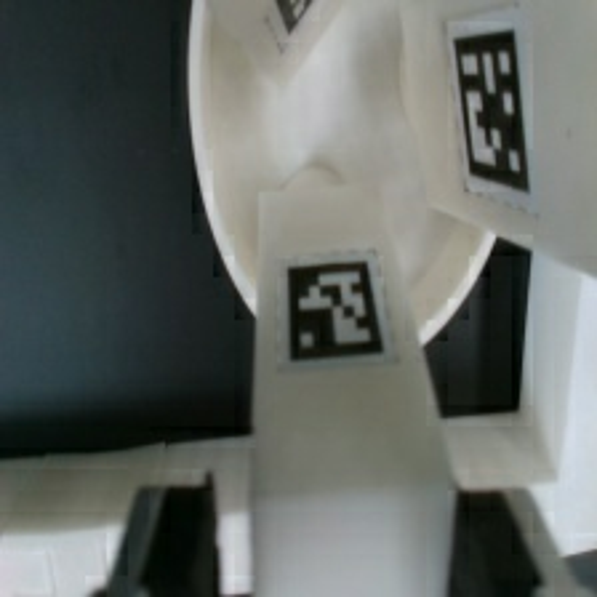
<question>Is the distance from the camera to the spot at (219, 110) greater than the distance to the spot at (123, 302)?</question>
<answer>Nope.</answer>
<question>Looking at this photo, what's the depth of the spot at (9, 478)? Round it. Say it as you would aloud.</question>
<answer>Seventeen centimetres.</answer>
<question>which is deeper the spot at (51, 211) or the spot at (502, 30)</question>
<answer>The spot at (51, 211).</answer>
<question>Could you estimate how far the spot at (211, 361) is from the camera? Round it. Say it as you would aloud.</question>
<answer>Seventeen centimetres.</answer>
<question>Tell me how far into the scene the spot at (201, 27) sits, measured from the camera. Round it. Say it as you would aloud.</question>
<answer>Twelve centimetres.</answer>
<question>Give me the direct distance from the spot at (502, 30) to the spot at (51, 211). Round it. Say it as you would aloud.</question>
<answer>Sixteen centimetres.</answer>
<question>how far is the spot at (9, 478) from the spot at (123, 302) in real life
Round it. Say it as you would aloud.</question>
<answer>Six centimetres.</answer>
